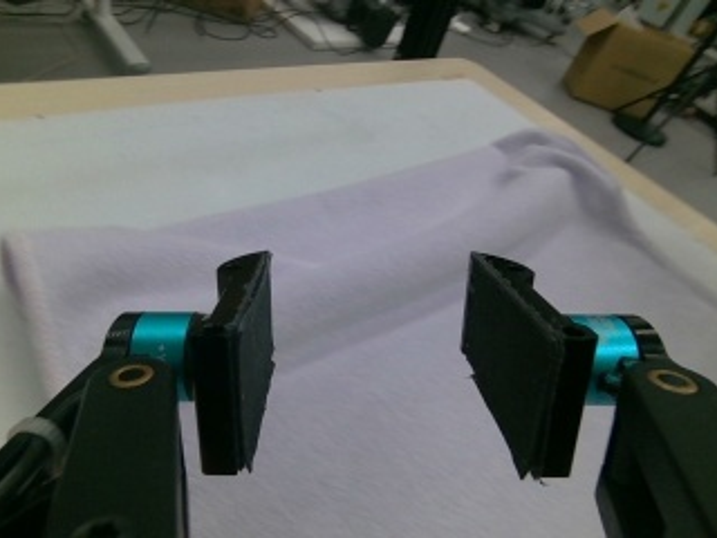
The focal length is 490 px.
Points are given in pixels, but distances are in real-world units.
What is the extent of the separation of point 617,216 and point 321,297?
261 mm

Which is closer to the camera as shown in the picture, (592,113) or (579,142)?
(579,142)

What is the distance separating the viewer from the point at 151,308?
0.198m

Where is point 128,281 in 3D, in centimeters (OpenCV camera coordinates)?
(-9.6, 0.5, 19.6)

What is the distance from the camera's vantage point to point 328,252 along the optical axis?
0.254 metres

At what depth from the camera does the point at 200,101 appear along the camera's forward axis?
324mm

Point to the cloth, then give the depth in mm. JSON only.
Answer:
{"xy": [375, 258], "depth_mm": 245}

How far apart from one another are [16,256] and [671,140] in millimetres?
3001

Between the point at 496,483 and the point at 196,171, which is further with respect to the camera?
the point at 196,171

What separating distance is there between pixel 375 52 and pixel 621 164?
6.160 feet

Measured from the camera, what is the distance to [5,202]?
0.213 m

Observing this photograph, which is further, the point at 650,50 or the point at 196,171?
the point at 650,50

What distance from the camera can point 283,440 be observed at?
7.03 inches

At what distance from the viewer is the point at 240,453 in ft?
0.245

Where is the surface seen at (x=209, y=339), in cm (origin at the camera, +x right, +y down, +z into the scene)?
(-2.2, 1.1, 7.1)

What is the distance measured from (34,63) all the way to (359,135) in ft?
4.870

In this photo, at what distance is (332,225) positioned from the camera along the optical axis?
272 millimetres

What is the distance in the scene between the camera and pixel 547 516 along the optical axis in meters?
0.193
